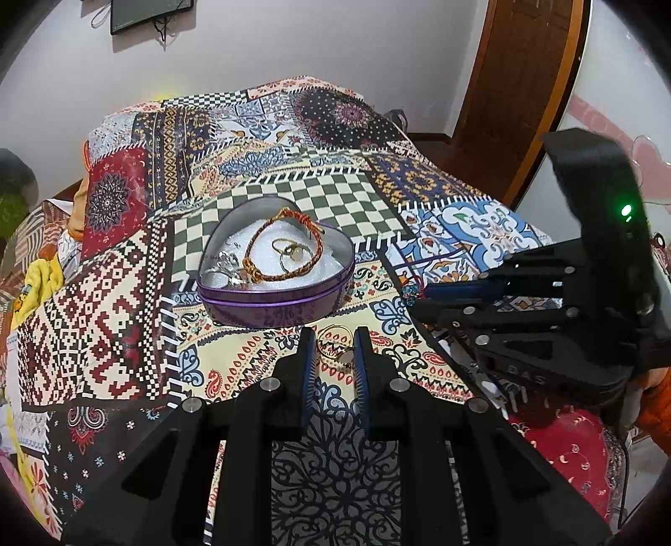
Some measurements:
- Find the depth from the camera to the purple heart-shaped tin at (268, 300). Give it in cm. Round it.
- It's roughly 14cm from the lens.
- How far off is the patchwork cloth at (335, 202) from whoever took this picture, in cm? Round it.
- I'd estimate 24cm.
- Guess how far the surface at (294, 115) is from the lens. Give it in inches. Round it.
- Looks like 22in.
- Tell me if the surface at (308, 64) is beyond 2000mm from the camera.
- No.
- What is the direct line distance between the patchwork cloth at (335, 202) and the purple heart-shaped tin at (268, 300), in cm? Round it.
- About 14cm.
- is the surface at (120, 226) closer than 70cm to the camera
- Yes.
